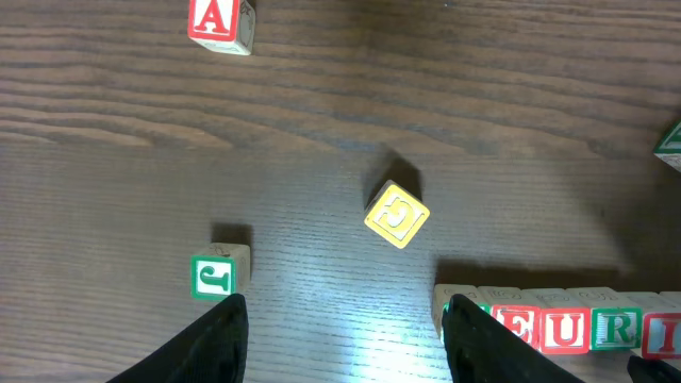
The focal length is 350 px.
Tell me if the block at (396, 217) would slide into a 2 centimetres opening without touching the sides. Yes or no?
No

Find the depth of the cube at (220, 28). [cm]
20.4

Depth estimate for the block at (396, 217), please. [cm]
21.2

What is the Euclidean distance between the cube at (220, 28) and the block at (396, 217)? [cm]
15.5

